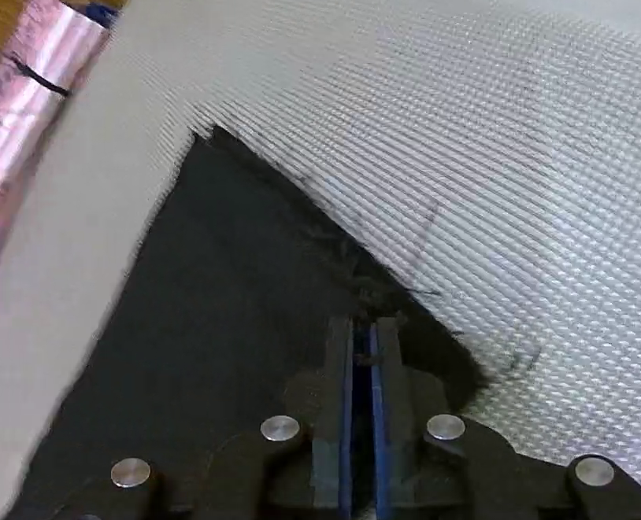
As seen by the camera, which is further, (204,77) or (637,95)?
(204,77)

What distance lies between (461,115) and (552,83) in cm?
3.2

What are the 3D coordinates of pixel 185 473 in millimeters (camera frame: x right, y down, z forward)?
(-24, 38, 78)

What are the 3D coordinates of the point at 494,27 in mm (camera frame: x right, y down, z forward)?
(60, -80, 148)

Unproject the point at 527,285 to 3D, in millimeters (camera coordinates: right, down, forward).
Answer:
(55, 8, 123)

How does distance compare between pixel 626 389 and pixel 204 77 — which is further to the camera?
pixel 204 77

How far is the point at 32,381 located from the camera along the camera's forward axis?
1.107 ft

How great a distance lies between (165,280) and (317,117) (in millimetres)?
98

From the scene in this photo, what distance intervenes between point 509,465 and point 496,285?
0.220 ft

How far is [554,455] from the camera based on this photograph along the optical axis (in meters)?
0.107

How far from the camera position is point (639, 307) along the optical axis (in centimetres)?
10.2

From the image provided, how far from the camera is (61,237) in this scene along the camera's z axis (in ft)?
1.166

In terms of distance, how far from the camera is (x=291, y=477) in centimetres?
7.8

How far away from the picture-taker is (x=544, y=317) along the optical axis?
0.118 metres

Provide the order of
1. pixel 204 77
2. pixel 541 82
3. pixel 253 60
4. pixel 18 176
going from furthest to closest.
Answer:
pixel 18 176
pixel 204 77
pixel 253 60
pixel 541 82

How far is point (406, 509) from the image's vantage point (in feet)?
0.225

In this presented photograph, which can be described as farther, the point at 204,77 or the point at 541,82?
the point at 204,77

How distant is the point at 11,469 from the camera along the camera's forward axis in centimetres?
34.8

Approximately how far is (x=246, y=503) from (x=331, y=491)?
0.55 inches

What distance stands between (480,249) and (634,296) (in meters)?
0.046

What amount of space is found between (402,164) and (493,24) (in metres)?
0.061

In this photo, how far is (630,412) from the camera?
0.319 ft

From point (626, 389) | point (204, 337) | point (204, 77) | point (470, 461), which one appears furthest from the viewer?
point (204, 77)
